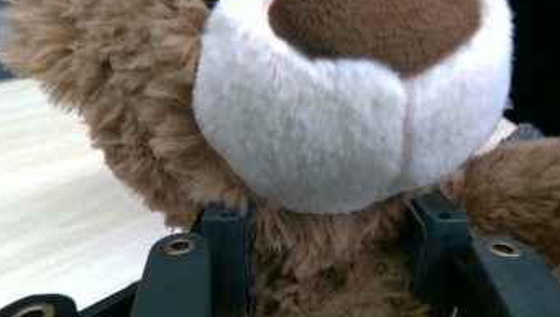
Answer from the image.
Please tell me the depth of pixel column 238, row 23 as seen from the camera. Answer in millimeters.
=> Approximately 74 mm.
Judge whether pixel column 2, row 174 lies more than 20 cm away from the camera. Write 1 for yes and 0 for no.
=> 1
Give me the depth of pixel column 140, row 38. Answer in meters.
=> 0.084 m, roughly.
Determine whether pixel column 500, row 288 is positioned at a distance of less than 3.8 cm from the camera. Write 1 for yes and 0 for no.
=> 0
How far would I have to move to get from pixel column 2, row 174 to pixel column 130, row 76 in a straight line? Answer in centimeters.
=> Straight line: 21.7 cm.
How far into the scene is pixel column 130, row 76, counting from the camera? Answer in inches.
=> Roughly 3.4 in.
